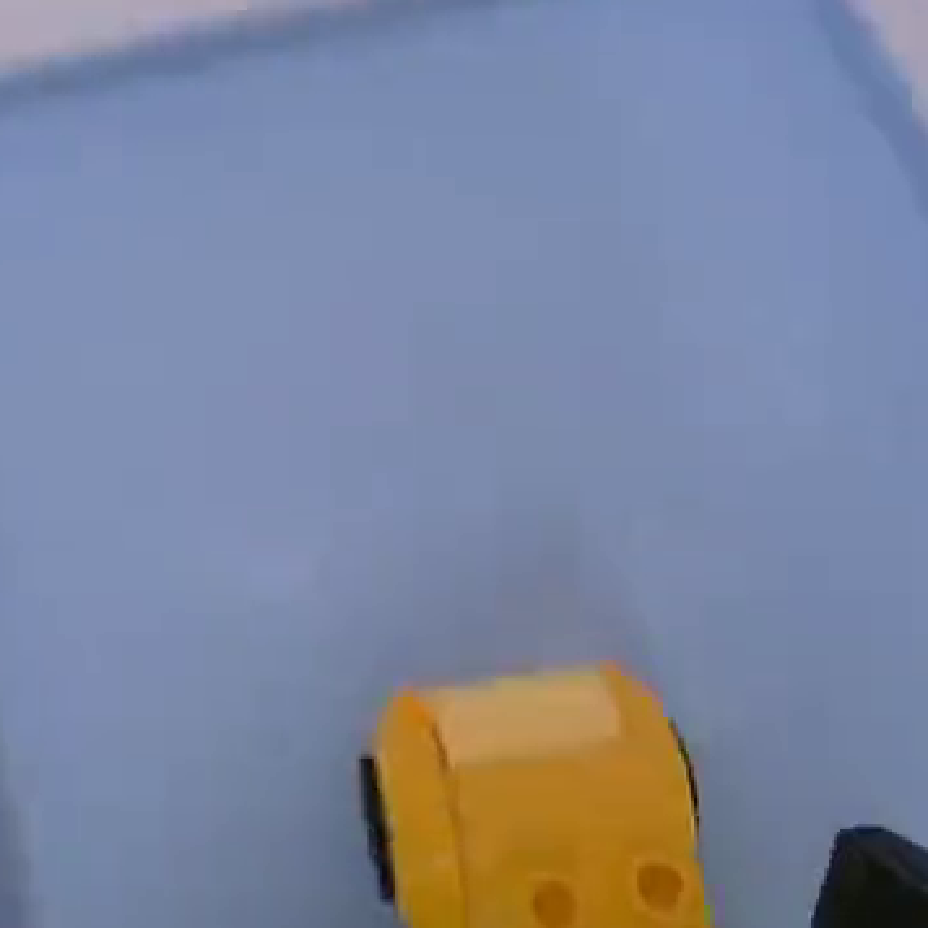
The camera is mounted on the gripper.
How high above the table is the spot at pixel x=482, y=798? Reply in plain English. Measured up from the table, the spot at pixel x=482, y=798 is at 0.060 m.
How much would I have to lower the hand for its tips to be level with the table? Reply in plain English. The tool tip's height over the table is 0.118 m.
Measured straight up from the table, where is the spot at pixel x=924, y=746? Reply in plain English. Measured up from the table, the spot at pixel x=924, y=746 is at 0.000 m.
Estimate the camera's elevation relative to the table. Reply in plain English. The lens's height over the table is 0.219 m.
